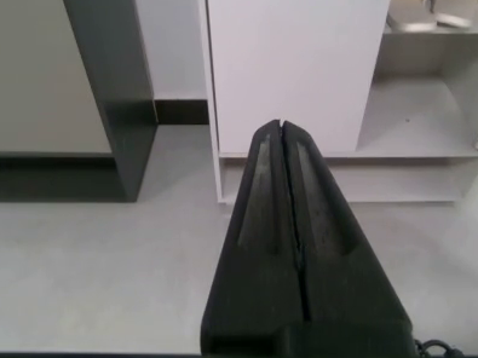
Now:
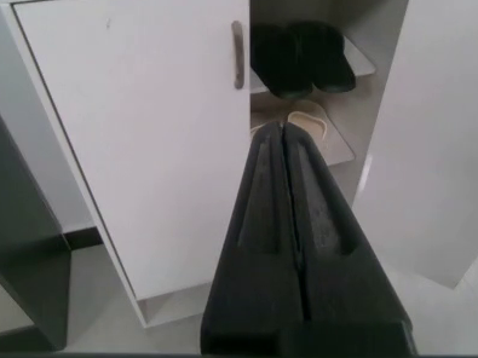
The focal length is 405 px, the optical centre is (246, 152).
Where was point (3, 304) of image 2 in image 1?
[87, 112]
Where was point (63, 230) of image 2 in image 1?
[155, 97]
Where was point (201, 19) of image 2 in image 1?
out of view
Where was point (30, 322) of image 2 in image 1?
[109, 151]
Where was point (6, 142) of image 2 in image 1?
out of view
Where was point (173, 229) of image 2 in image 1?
[282, 52]
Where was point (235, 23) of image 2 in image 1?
out of view
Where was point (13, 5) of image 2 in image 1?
out of view
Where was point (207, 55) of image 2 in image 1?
out of view
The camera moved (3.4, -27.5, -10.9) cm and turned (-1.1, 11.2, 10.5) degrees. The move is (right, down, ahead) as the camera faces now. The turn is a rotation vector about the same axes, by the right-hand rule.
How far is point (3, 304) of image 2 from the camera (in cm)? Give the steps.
Same point in image 1: (87, 112)
Lens distortion: small
With the camera's turn undone = (87, 112) rotated by (1.1, -11.2, -10.5) degrees = (-19, 140)
Disparity in y = 140 - 304 = -164 px
Pixels from centre = 140 - 152 = -12 px
Depth = (focal length × move down - pixels from centre × move ahead) / disparity = (405 × (-27.5) - (-12) × (-10.9)) / (-164) = (-11137.5 - 130.8) / (-164) = -11268.3 / (-164) = 68.7 cm
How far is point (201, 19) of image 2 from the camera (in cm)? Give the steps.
Same point in image 1: out of view, so can't triangulate
Depth ≈ 44.0 cm
